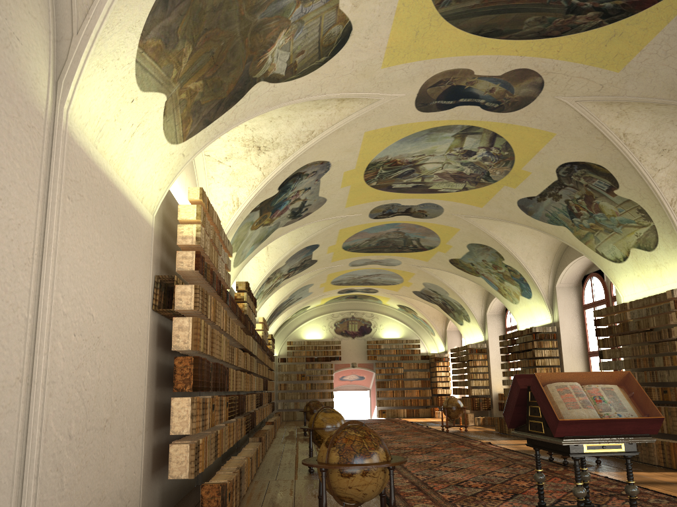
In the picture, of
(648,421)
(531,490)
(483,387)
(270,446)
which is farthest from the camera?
(483,387)

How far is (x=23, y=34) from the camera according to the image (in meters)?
4.40

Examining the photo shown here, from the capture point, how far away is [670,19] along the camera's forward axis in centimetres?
887

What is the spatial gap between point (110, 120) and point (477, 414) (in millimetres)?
27260

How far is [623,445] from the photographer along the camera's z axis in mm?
6901

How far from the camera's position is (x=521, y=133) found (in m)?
13.1

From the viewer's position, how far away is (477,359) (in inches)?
1175

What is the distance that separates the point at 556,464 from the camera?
13465 mm

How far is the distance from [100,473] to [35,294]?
2.19 meters

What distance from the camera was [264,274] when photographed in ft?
66.0

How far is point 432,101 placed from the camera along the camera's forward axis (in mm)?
11777

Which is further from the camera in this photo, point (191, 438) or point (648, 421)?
point (191, 438)

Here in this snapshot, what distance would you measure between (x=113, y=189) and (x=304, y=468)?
9.68 metres

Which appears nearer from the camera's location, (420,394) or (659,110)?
(659,110)

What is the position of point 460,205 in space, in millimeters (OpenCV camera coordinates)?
(3798, -1857, 18251)

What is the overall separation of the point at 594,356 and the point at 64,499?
61.1 ft

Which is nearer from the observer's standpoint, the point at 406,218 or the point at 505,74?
the point at 505,74

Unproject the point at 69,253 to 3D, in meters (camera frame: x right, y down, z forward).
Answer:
(-2.31, -0.10, 5.04)

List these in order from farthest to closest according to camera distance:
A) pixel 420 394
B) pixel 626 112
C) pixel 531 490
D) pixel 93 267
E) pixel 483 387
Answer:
1. pixel 420 394
2. pixel 483 387
3. pixel 626 112
4. pixel 531 490
5. pixel 93 267

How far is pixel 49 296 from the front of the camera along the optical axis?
4635mm

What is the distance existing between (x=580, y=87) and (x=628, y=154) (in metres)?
2.43

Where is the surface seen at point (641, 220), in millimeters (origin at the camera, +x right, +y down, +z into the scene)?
(7282, -1084, 14082)

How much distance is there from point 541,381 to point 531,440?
4.07 feet
